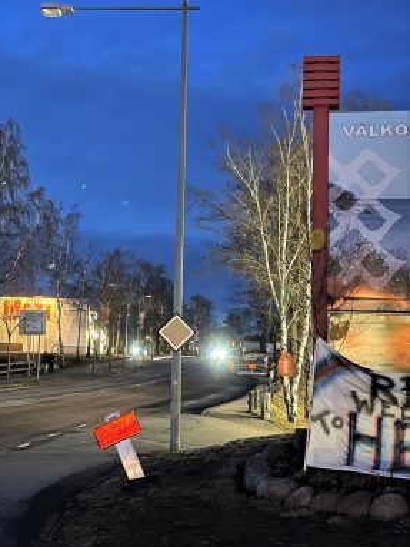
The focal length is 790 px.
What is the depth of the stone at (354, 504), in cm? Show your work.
Edge pixels: (337, 504), (371, 504)
True span ~ 30.8 cm
Apparent span = 371 - 337 = 34 px
Depth = focal length * true span / apparent span = 790 * 30.8 / 34 = 715.6 cm
